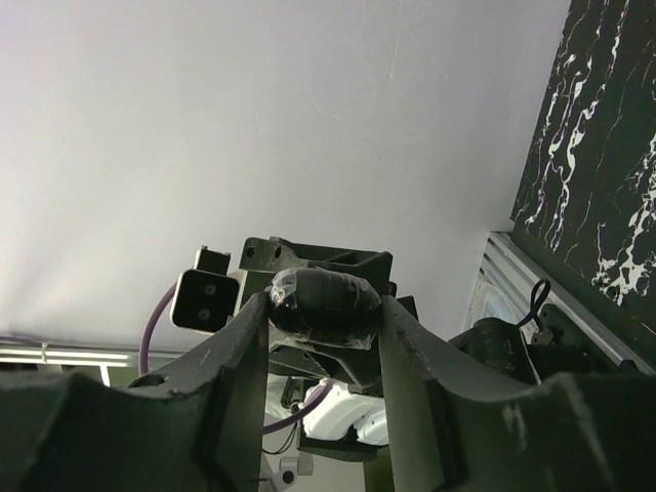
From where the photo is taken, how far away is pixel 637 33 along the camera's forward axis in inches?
15.85

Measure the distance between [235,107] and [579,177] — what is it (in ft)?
1.557

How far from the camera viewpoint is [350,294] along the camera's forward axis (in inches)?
5.11

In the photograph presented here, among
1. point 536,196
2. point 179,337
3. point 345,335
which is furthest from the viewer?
point 179,337

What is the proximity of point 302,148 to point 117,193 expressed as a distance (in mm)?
313

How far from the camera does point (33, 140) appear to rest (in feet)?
1.999

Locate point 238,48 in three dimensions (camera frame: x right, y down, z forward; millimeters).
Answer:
(-133, -285, 564)

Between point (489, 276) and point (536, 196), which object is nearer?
point (536, 196)

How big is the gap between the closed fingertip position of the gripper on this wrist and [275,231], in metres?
0.550

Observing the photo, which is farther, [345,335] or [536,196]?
[536,196]

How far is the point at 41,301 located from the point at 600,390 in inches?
35.58

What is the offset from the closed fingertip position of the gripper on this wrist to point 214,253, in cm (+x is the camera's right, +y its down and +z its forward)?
(-8.4, -1.7, 14.5)

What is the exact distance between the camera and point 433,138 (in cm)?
62.6

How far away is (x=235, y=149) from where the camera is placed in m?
0.626

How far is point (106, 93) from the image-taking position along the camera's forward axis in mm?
583

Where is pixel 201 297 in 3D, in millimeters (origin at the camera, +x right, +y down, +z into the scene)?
(-91, 33, 279)

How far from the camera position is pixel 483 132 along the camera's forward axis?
2.040 feet

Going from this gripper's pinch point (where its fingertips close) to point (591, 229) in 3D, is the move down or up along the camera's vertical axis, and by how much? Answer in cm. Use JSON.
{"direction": "up", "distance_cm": 4.3}

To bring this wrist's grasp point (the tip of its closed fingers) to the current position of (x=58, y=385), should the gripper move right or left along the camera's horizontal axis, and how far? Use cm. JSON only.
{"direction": "left", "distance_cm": 2.2}

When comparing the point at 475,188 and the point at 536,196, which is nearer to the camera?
the point at 536,196

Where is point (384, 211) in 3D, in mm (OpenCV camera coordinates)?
(89, -65, 678)

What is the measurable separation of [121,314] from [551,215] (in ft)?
2.436

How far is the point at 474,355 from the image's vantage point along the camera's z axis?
1.311ft

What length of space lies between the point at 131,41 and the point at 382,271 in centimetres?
54.9

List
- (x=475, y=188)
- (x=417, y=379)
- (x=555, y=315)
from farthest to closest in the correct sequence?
(x=475, y=188) > (x=555, y=315) > (x=417, y=379)

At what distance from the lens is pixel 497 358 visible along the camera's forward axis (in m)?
0.384

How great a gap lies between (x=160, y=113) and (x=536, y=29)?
21.84 inches
